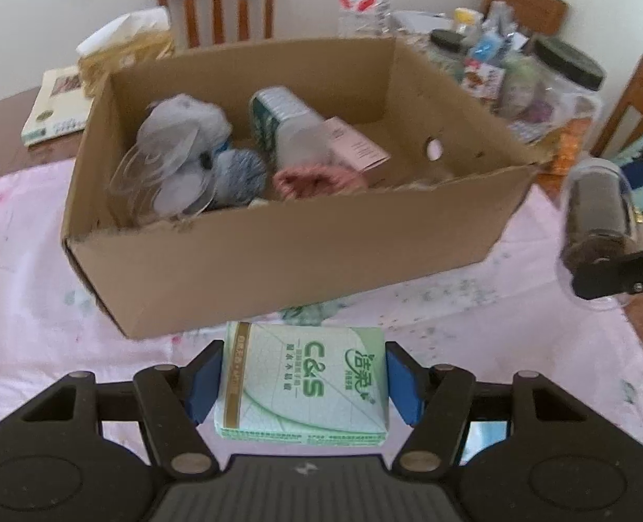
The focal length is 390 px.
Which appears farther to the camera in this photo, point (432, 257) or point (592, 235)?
point (432, 257)

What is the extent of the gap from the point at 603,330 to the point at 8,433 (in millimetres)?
382

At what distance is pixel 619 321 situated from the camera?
0.914ft

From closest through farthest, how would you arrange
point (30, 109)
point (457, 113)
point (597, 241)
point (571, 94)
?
point (597, 241) → point (457, 113) → point (571, 94) → point (30, 109)

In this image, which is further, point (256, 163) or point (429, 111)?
point (429, 111)

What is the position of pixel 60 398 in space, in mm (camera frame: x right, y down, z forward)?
(-63, 34, 74)

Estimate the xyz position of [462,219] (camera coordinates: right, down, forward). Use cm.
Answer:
(9.2, -2.7, 24.1)

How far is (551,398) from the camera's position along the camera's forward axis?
0.079 m

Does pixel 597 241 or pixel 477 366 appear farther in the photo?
pixel 477 366

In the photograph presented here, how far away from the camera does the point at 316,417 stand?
0.126 metres

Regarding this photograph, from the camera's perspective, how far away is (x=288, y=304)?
25.8 cm

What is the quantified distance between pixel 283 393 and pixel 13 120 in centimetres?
59.4

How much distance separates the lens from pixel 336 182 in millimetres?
264

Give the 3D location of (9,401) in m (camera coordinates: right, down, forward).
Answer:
(-0.219, 0.101, 0.194)

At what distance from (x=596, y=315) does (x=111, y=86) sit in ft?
1.576

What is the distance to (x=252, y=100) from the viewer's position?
34.1cm

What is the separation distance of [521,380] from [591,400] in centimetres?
22.2

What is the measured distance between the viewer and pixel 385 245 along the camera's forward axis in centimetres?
23.5

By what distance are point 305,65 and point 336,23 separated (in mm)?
1086

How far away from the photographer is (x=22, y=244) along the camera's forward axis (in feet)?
0.916

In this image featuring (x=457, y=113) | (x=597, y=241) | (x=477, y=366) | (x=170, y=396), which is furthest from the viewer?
(x=457, y=113)

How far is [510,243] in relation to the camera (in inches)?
12.88

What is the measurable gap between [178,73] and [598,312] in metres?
0.439
